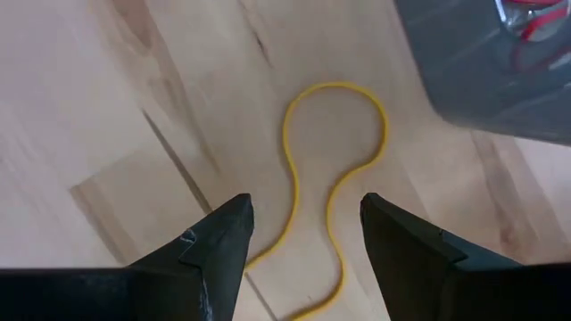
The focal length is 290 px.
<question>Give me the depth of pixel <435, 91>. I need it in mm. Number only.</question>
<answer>123</answer>
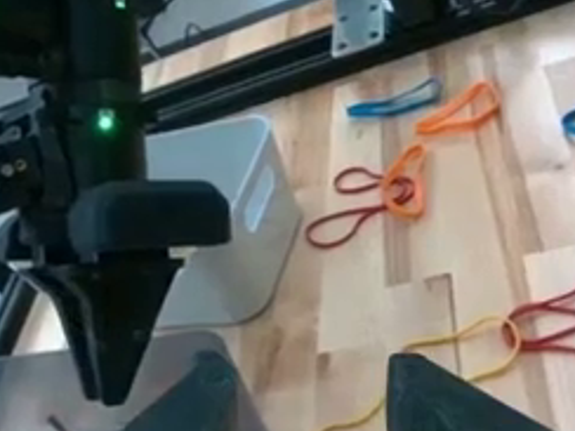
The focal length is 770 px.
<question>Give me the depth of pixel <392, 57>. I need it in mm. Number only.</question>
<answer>707</answer>
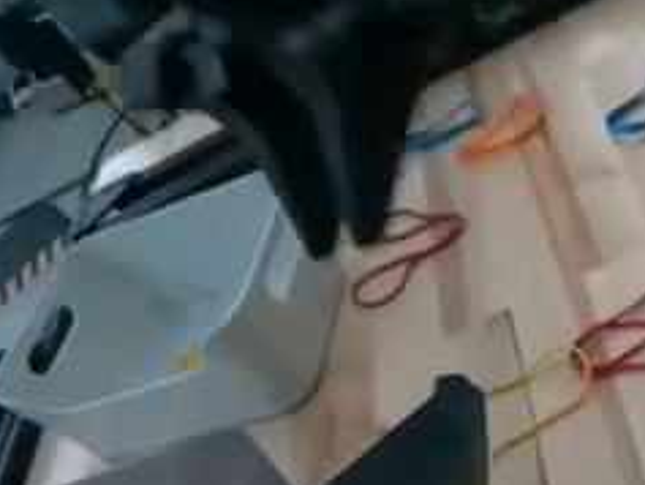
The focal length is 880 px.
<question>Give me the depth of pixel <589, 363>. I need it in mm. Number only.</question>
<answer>418</answer>
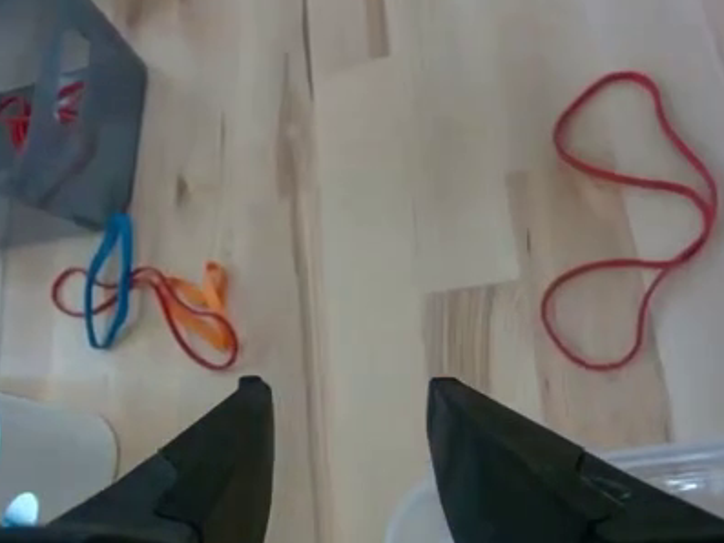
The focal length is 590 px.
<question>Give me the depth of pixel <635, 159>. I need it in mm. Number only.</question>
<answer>253</answer>
